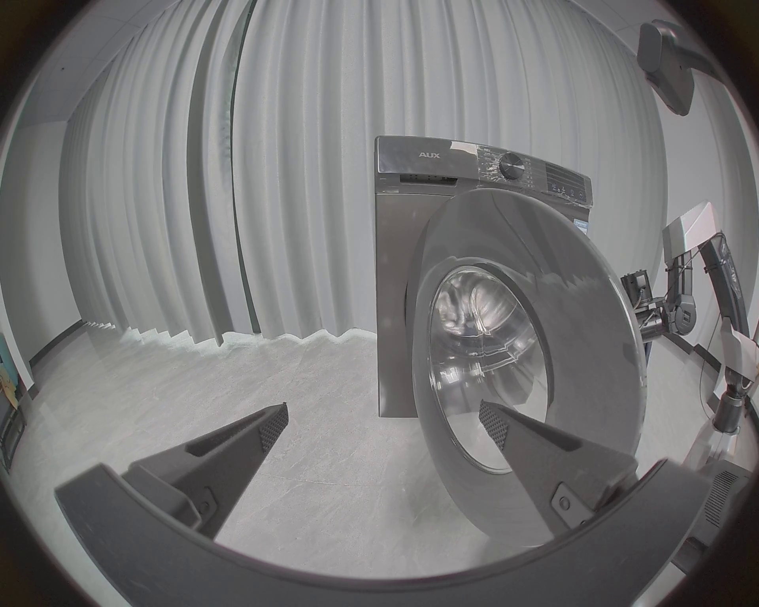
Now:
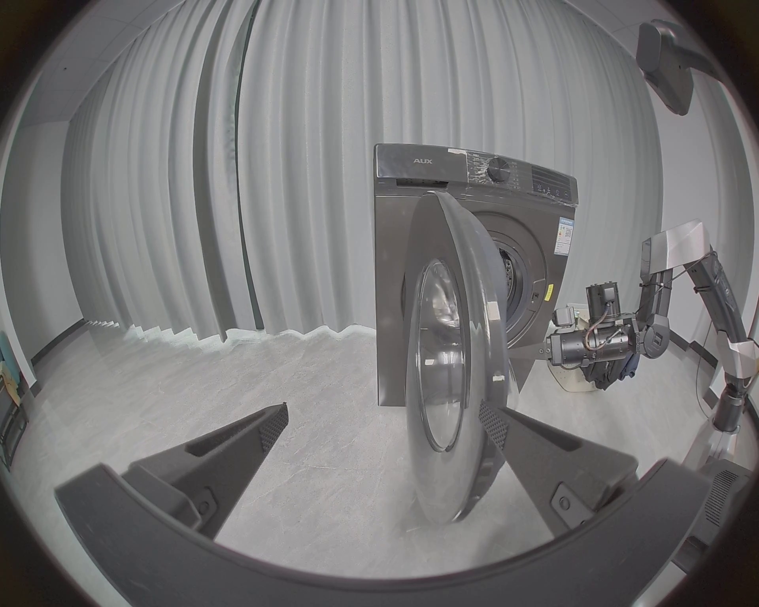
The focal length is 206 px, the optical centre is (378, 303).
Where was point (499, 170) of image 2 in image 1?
[512, 167]
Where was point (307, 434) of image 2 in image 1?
[304, 446]
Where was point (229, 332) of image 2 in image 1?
[225, 335]
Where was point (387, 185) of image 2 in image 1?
[389, 182]
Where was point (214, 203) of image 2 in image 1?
[209, 203]
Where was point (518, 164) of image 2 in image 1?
[532, 160]
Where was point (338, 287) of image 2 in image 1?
[338, 290]
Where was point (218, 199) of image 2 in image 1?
[212, 199]
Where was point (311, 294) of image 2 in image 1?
[310, 297]
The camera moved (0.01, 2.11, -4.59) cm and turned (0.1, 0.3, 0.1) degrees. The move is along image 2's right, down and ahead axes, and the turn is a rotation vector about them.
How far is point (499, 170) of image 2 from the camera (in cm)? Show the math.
Same point in image 1: (512, 167)
Lens distortion: too large to triangulate
Depth ≈ 38.4 cm
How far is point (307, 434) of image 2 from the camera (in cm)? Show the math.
Same point in image 1: (304, 446)
Lens distortion: too large to triangulate
Depth ≈ 61.4 cm
